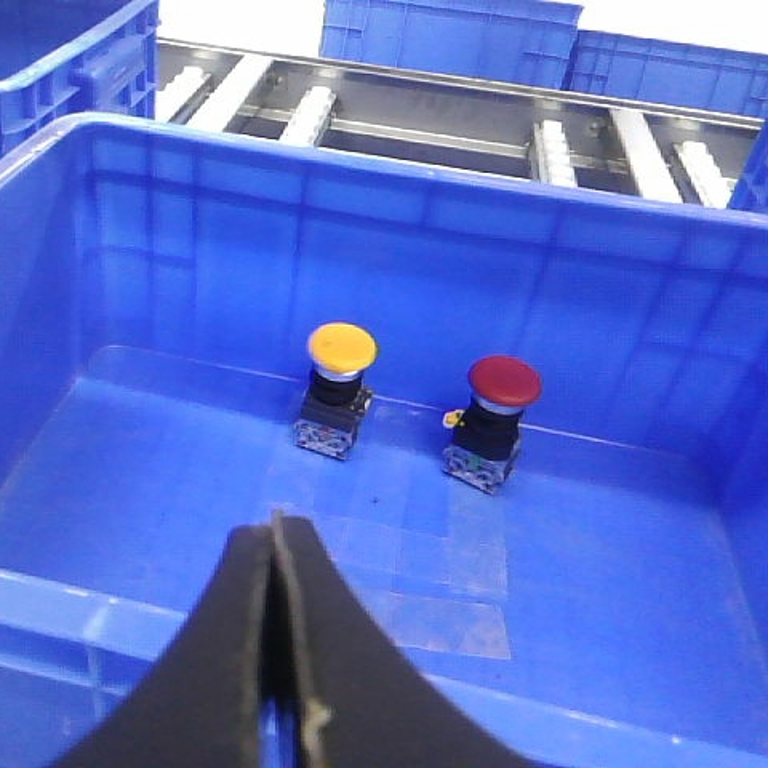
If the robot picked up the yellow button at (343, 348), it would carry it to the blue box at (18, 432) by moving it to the left in the frame.
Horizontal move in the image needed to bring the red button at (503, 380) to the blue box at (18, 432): left.
